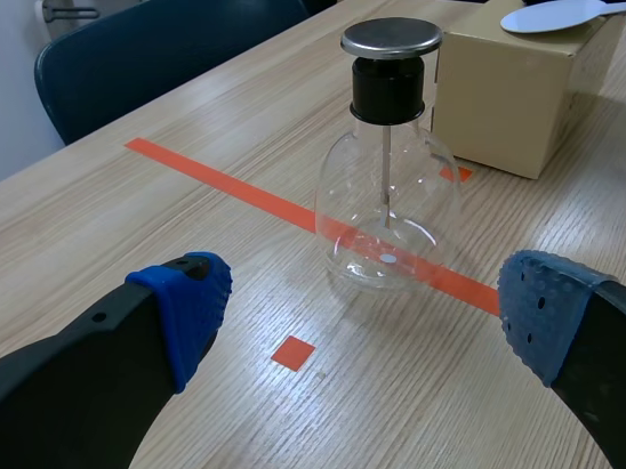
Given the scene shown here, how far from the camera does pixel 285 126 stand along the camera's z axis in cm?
48.1

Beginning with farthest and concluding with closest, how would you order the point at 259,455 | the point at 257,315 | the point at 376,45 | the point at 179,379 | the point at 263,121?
the point at 263,121
the point at 257,315
the point at 259,455
the point at 376,45
the point at 179,379

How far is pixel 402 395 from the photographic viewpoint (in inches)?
9.61

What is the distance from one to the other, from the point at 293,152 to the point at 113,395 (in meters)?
0.374

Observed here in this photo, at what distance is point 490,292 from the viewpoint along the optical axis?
287mm

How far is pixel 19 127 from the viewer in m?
1.619

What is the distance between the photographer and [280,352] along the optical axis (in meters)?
0.276

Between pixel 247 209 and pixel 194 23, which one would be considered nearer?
pixel 247 209

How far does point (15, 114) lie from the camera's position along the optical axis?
63.24 inches

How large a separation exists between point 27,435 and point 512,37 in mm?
362

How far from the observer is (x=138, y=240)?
14.68 inches

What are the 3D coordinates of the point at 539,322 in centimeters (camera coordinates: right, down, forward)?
(5.3, 2.0, 10.1)

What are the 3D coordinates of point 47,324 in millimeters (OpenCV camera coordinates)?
(-187, 64, 318)

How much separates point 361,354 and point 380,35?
17.5cm

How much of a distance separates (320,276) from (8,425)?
0.850 feet

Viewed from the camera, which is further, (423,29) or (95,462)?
(423,29)

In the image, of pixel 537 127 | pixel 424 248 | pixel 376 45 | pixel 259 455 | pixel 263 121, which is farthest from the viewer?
pixel 263 121

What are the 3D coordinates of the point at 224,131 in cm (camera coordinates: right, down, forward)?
(-9.4, -11.0, 48.8)

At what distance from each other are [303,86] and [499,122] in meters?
0.265

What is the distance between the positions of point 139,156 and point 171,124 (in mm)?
64

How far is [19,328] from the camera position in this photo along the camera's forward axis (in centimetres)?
31.8

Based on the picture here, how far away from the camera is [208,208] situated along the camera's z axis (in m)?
0.392

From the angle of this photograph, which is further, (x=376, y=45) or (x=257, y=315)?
(x=257, y=315)
